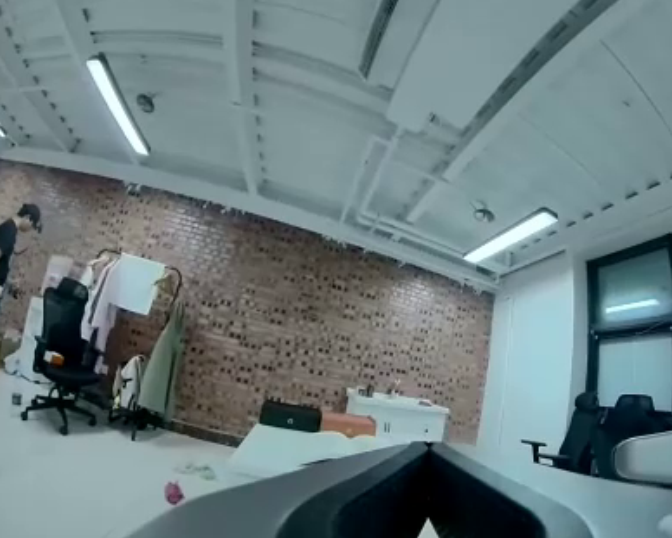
Prompt: How far is the spot at pixel 525,435 from where the picture was taken?
A) 0.4 m B) 1.8 m C) 0.2 m D) 0.9 m
Response: B

Prompt: Figure out whether the spot at pixel 586,139 or the spot at pixel 577,374 is nearer the camera.
A) the spot at pixel 586,139 B) the spot at pixel 577,374
Response: A

Prompt: Q: distance between the spot at pixel 302,341 and the spot at pixel 577,374?
A) 2.8 m B) 8.6 m C) 4.9 m
Response: A

Prompt: Give the depth of the spot at pixel 302,341 relative to the camera.
A) 0.7 m B) 2.8 m C) 1.4 m D) 0.3 m
Response: B

